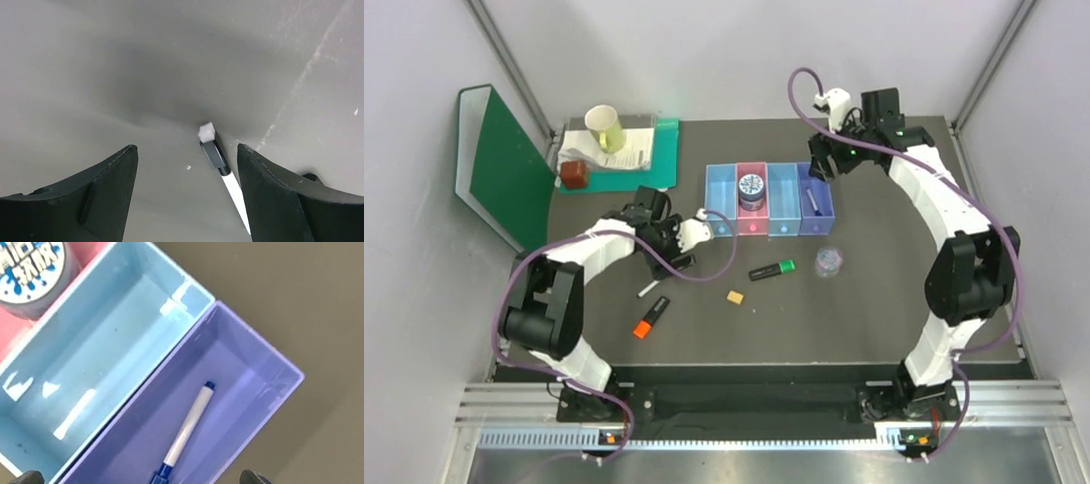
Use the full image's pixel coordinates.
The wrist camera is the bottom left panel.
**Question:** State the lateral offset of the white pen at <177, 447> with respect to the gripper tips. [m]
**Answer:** 0.025 meters right

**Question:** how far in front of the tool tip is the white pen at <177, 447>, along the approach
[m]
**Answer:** 0.117 meters

